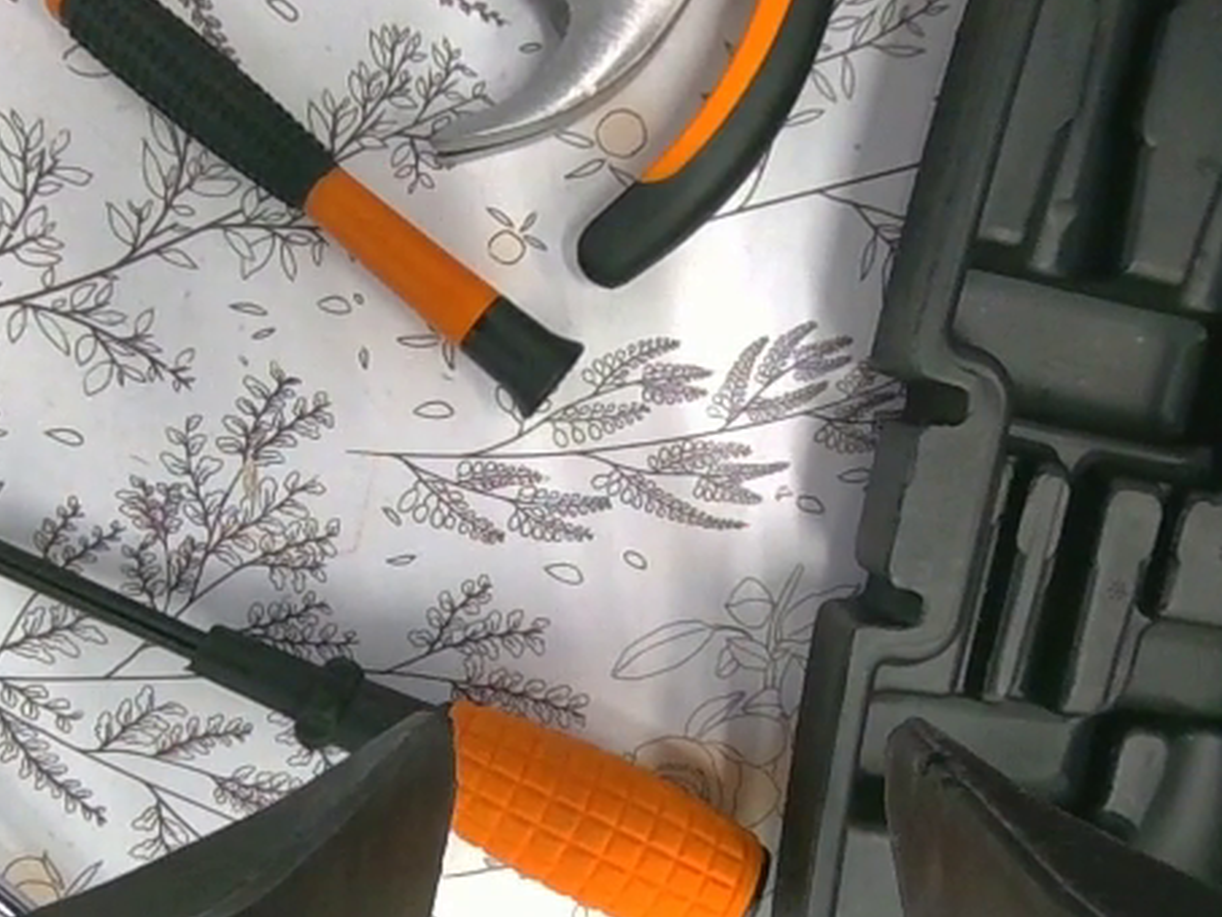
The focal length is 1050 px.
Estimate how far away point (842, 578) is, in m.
0.20
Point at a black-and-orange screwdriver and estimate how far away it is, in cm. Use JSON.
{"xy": [308, 176], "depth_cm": 16.1}
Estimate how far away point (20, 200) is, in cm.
16.5
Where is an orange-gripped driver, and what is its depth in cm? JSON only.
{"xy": [605, 823], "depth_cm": 17.7}
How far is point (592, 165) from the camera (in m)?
0.18
